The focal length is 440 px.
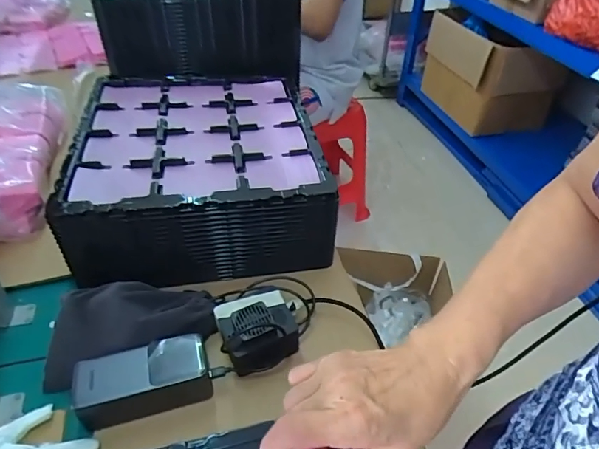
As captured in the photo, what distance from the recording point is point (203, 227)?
0.525m

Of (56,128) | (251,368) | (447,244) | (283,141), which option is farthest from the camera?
(447,244)

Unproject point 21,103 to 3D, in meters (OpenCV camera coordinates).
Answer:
(-0.505, -0.219, 0.792)

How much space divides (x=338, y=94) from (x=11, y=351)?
3.821 feet

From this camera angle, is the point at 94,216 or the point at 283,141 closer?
the point at 94,216

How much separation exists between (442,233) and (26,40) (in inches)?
65.47

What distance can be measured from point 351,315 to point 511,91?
154.7 centimetres

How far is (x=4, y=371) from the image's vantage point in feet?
1.578

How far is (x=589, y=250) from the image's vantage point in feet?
1.111

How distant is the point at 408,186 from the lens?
6.484 feet

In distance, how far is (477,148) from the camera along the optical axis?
76.70 inches

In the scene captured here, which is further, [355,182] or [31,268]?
[355,182]

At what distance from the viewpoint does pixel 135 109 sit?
67.8cm

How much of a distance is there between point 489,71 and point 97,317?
174.1cm

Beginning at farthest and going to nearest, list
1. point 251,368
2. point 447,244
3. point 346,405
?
point 447,244, point 251,368, point 346,405

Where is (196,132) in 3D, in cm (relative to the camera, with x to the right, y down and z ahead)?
(-15.2, -13.5, 64.2)

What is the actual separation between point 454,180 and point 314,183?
5.312ft

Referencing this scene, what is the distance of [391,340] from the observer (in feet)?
3.068

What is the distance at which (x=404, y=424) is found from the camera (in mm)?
286

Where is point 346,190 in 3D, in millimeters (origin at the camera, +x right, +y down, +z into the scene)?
(184, -134, 1703)

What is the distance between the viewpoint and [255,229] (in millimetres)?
543

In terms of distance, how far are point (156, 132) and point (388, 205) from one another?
1422 mm

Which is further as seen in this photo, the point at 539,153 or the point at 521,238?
the point at 539,153
